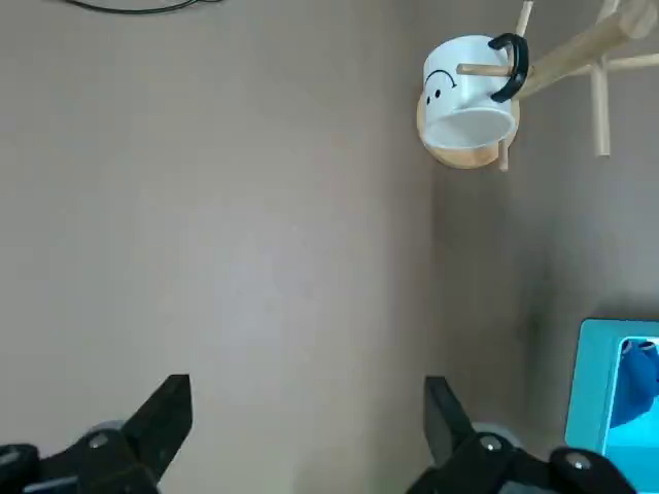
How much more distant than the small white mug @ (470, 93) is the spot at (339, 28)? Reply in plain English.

Measured from the camera, the spot at (339, 28) sits behind the small white mug @ (470, 93) by 18.4 cm.

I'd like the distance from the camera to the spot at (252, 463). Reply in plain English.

From the viewpoint of this photo, the spot at (252, 463) is 67.8 cm away.

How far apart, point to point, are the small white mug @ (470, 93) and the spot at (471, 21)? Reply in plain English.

A straight line from the small white mug @ (470, 93) to the spot at (471, 21) would be 26.3 cm long.

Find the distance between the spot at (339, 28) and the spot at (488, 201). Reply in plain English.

Between the spot at (339, 28) and the spot at (488, 201), the distance is 34.0 cm.

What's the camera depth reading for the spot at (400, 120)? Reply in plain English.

Along the camera's viewing axis, the spot at (400, 120) is 59.6 cm out.

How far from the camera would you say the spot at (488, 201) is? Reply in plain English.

The z-distance from the camera to the spot at (488, 201) is 61.4 cm.

